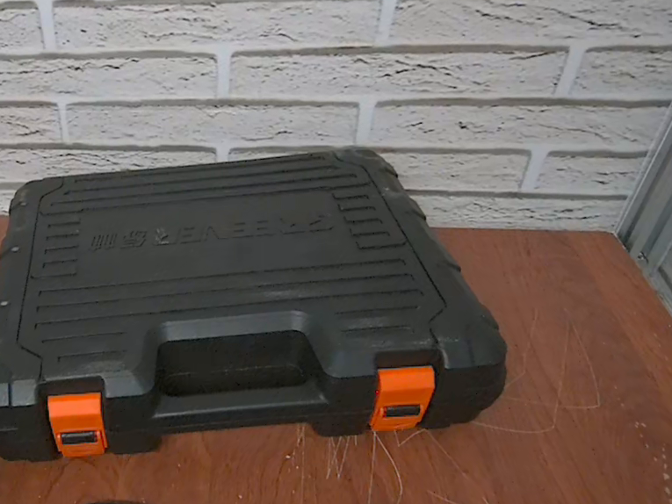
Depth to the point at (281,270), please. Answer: about 46.6 centimetres
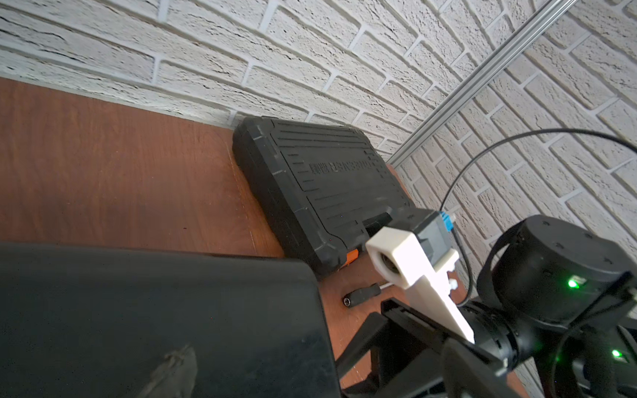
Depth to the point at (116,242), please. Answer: about 27.9 centimetres
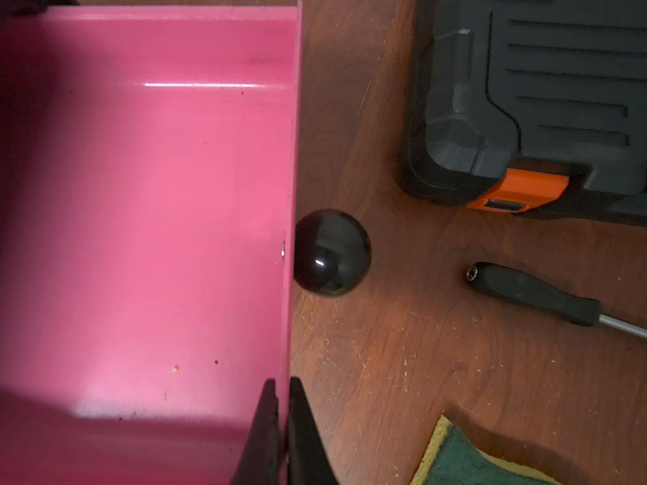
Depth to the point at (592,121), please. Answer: about 19.3 centimetres
